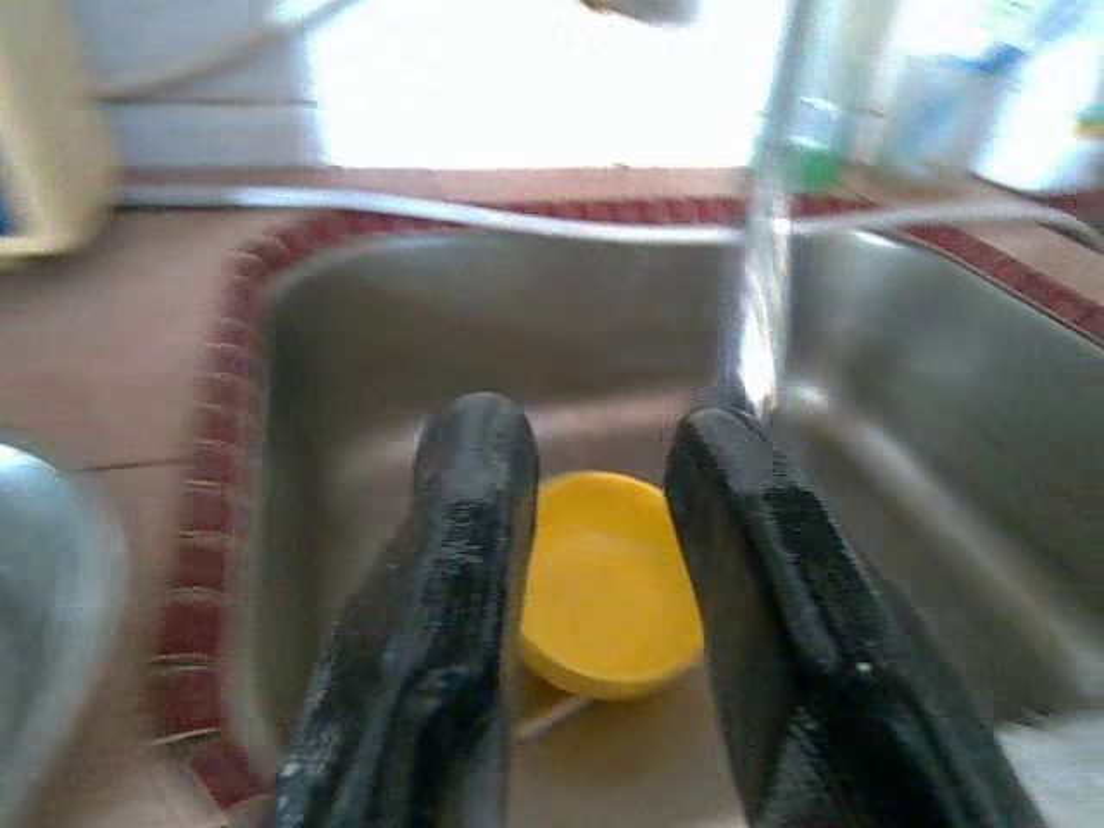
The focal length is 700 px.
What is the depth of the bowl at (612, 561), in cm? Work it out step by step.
True size: about 10.7 cm
Endpoints: (612, 471), (612, 701)
Size in pixels = 701 - 471 = 230 px
Distance = focal length * true size / size in pixels = 700 * 10.7 / 230 = 32.6 cm
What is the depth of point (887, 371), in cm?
47.0
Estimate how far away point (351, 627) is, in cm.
6.1
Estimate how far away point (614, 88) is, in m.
0.452
